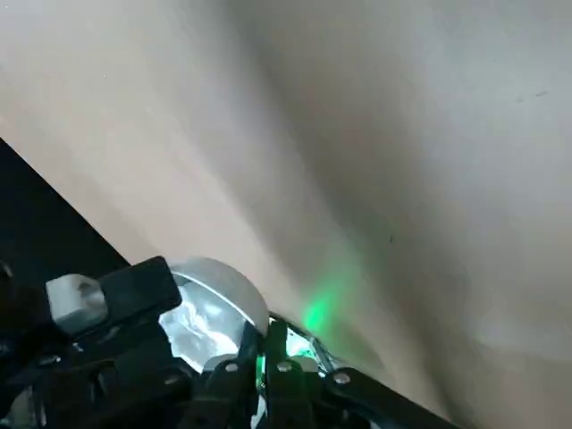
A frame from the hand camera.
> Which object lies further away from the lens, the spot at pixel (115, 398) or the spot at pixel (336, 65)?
spot at pixel (336, 65)
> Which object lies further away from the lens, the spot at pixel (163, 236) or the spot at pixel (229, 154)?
spot at pixel (163, 236)
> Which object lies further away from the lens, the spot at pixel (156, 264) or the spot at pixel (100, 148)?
spot at pixel (100, 148)
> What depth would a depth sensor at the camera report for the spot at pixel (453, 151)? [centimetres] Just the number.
27.8
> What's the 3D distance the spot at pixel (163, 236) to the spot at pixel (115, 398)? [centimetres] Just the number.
72.6
